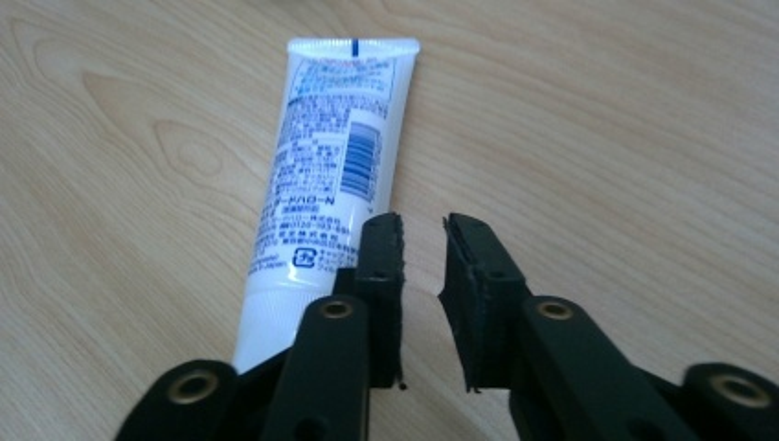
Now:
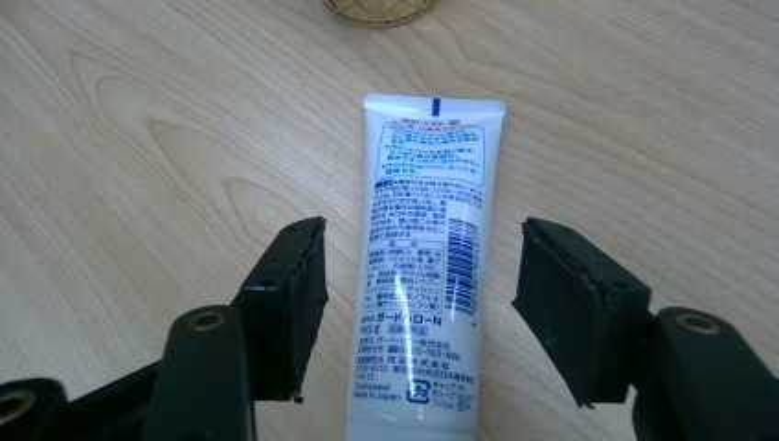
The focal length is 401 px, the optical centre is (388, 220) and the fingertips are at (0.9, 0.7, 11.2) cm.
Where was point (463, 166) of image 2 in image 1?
[371, 84]
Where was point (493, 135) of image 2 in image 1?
[405, 64]
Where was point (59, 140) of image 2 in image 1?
out of view
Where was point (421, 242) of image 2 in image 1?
[322, 140]
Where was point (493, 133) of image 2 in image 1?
[405, 63]
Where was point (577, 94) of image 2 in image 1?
[489, 36]
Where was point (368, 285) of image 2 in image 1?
[270, 182]
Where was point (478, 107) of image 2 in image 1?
[394, 46]
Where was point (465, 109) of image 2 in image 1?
[383, 48]
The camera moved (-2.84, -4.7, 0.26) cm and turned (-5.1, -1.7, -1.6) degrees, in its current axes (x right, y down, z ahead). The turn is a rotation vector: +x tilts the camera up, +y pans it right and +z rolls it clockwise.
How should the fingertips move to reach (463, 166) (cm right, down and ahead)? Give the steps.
In image 1: (371, 84)
Lens distortion: small
With the camera's turn undone = (371, 84) rotated by (5.1, 1.7, 1.6) degrees = (387, 43)
Shift in y = 43 − 166 = -123 px
Pixels from centre = 43 − 220 = -177 px
Depth = (focal length × move down − pixels from centre × move ahead) / shift = (401 × (-4.7) − (-177) × 0.26) / (-123) = (-1884.7 − (-46.02)) / (-123) = -1838.68 / (-123) = 14.9 cm
Right of the camera = (x − centre x) × depth / focal length = (463 − 388) × 14.9 / 401 = 2.8 cm
Down from the camera = (y − centre y) × depth / focal length = (166 − 220) × 14.9 / 401 = -2.0 cm
From the fingertips = (right, down, depth) − fingertips = (2.8, -2.0, 14.9) − (0.9, 0.7, 11.2) = (1.9, -2.7, 3.7) cm
Would the fingertips close on that exact spot? no
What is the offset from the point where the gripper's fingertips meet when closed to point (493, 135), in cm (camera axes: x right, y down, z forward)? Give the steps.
In image 1: (405, 64)
Lens distortion: small
With the camera's turn undone = (405, 64) rotated by (5.1, 1.7, 1.6) degrees = (423, 22)
Shift in y = 22 − 135 = -113 px
Pixels from centre = 22 − 220 = -198 px
Depth = (focal length × move down − pixels from centre × move ahead) / shift = (401 × (-4.7) − (-198) × 0.26) / (-113) = (-1884.7 − (-51.48)) / (-113) = -1833.22 / (-113) = 16.2 cm
Right of the camera = (x − centre x) × depth / focal length = (493 − 388) × 16.2 / 401 = 4.2 cm
Down from the camera = (y − centre y) × depth / focal length = (135 − 220) × 16.2 / 401 = -3.4 cm
From the fingertips = (right, down, depth) − fingertips = (4.2, -3.4, 16.2) − (0.9, 0.7, 11.2) = (3.3, -4.1, 5.0) cm
Would the fingertips close on that exact spot? no
